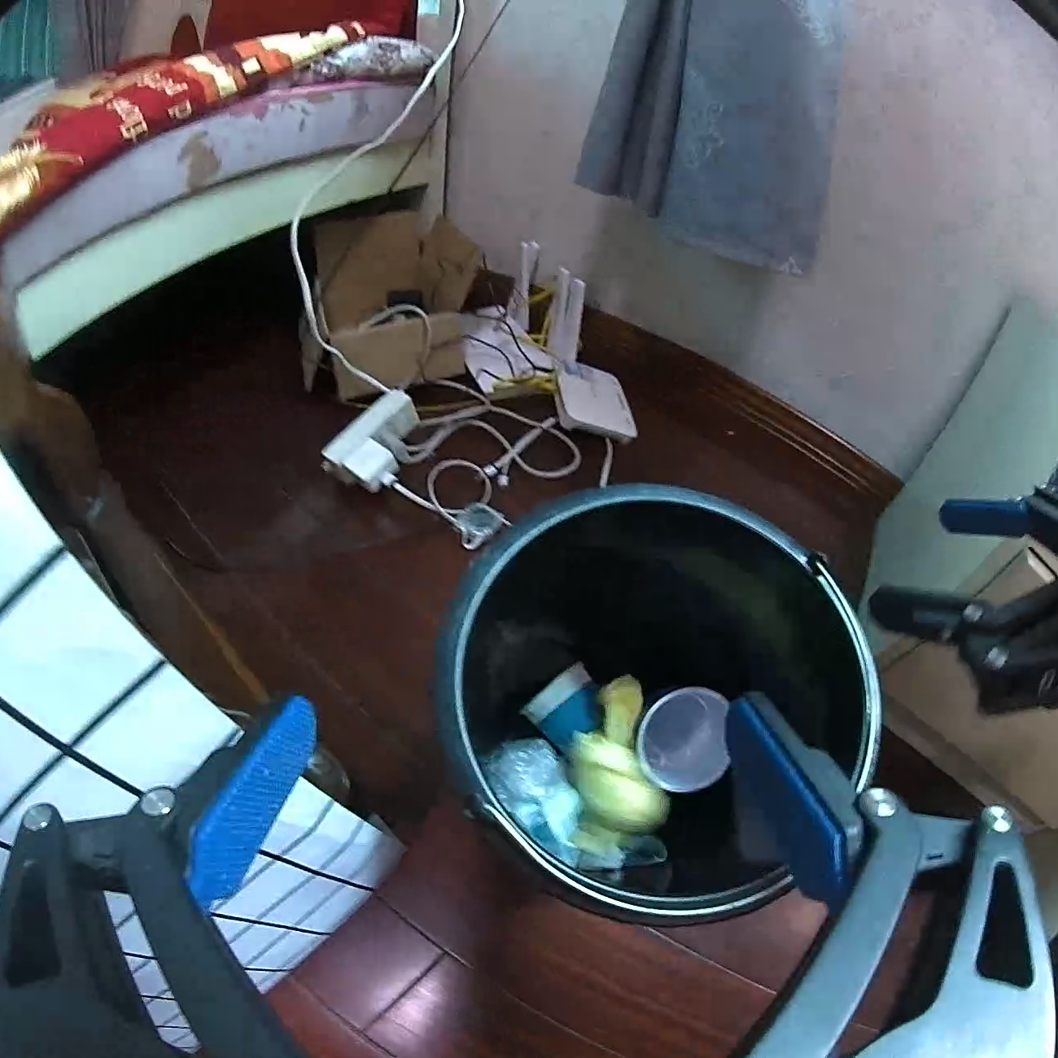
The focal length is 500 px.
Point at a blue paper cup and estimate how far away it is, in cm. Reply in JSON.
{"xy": [562, 710], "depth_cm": 39.8}
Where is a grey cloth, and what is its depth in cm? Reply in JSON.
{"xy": [730, 163], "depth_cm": 35.1}
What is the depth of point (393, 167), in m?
0.633
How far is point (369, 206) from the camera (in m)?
0.718
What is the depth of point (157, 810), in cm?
6.0
